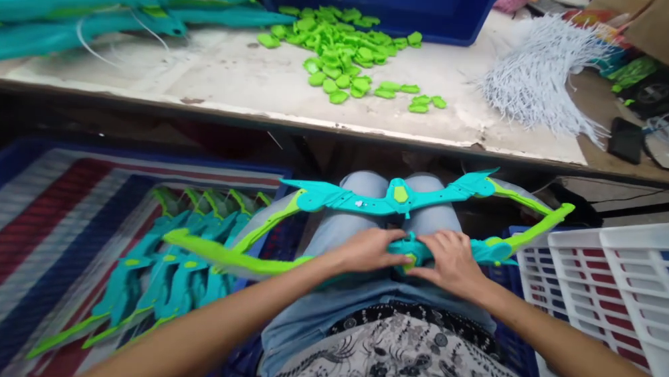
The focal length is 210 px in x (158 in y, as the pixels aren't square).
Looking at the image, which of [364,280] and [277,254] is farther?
[277,254]

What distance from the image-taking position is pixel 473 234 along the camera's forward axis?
1194mm

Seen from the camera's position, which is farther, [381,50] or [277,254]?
[277,254]

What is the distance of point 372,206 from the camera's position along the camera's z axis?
383 mm

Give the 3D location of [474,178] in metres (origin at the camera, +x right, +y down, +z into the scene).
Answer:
(0.271, -0.024, 0.362)

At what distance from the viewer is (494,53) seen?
41.7 cm

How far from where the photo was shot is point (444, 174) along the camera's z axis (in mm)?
707

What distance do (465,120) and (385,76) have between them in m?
0.202

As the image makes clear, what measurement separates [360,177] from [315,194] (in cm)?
10.3

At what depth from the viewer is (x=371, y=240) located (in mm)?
308

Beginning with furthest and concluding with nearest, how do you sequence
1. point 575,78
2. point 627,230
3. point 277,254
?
point 277,254
point 575,78
point 627,230

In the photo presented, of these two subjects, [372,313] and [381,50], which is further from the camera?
[381,50]

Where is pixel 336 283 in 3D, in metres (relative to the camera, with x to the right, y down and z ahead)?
(0.007, 0.202, 0.379)

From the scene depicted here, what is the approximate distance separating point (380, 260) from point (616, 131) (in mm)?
637

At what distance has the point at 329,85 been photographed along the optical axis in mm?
393

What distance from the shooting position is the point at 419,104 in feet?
1.202

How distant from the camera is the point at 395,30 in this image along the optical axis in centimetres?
44.9

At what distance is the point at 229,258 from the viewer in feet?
1.210

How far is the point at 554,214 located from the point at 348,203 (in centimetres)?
39.3

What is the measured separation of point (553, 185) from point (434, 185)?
2.605 ft

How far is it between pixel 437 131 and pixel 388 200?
193 mm

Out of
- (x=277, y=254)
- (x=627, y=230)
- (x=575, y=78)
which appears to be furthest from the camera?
(x=277, y=254)

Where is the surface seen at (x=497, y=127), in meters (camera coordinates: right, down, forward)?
(0.314, -0.160, 0.338)
